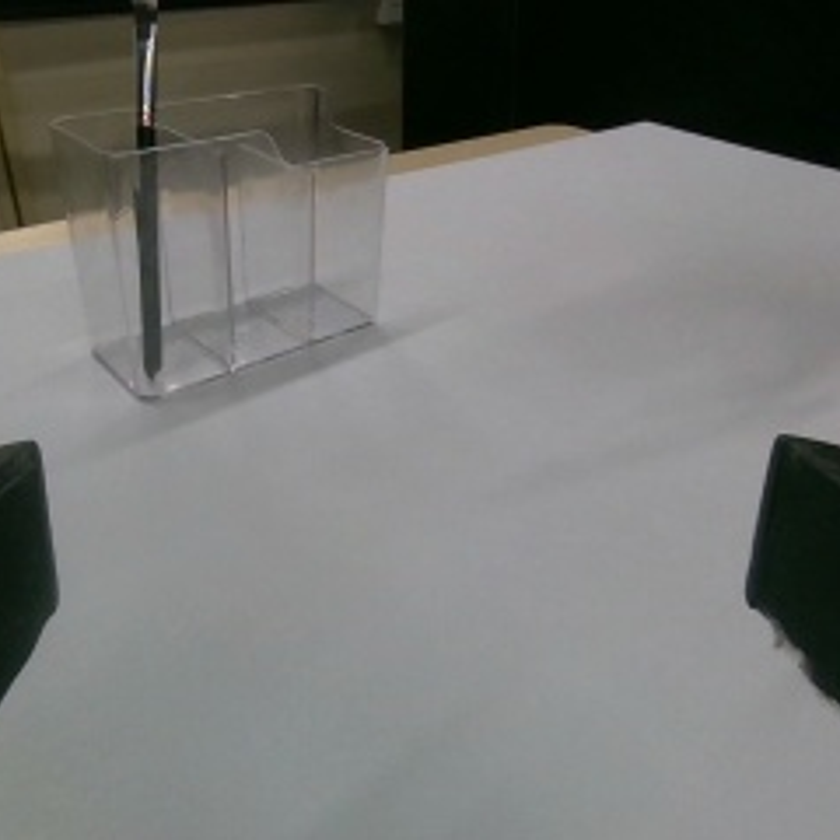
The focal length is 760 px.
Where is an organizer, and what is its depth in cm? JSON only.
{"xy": [267, 183], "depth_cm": 29.3}
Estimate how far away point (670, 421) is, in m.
0.31
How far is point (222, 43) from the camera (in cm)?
157.1
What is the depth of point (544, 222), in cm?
49.2
